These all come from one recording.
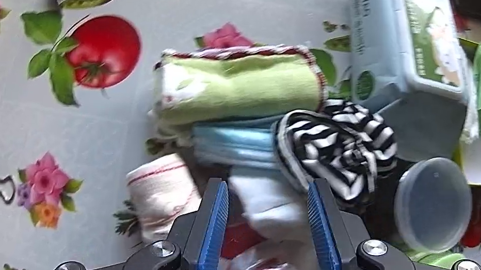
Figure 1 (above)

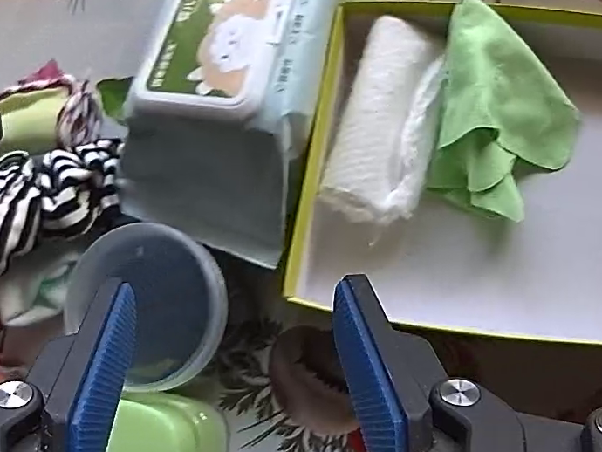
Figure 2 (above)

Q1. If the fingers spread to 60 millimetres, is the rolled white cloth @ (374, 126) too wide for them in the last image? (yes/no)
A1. no

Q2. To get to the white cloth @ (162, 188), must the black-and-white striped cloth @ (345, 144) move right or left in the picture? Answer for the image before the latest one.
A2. left

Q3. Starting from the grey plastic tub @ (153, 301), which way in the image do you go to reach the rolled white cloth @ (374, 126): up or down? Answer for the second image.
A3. up

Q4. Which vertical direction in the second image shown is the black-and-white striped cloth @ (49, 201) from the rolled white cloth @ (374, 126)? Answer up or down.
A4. down

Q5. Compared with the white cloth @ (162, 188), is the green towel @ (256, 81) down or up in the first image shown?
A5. up

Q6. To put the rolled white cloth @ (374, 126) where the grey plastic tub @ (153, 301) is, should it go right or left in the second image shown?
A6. left

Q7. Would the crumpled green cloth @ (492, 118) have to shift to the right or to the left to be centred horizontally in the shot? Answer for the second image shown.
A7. left

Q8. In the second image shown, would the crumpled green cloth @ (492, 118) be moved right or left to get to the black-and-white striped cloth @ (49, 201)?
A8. left

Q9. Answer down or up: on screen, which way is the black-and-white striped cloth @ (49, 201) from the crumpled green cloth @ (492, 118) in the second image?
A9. down

